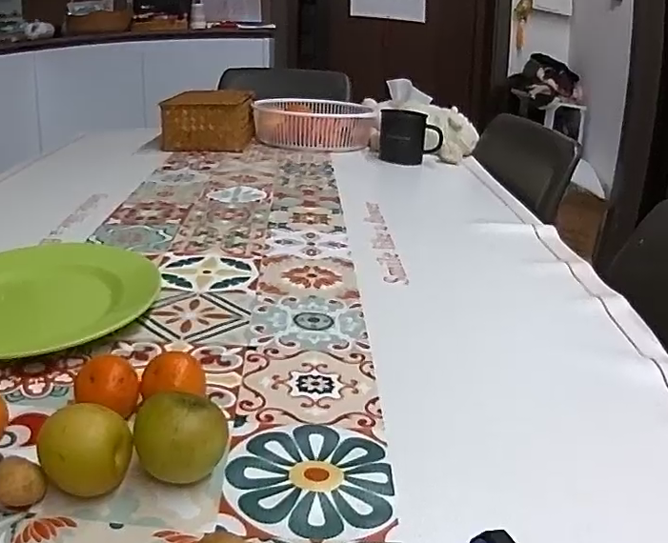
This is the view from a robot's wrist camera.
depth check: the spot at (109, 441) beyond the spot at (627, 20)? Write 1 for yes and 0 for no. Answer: 0
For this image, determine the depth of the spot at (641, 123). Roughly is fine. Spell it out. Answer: one hundred eighty-two centimetres
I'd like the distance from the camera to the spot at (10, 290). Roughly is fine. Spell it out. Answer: forty-seven centimetres
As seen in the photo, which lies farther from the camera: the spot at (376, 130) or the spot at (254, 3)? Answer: the spot at (254, 3)
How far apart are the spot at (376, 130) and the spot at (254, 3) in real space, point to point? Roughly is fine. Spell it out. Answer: one hundred thirty-two centimetres
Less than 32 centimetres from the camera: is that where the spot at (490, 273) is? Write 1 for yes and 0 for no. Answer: 0
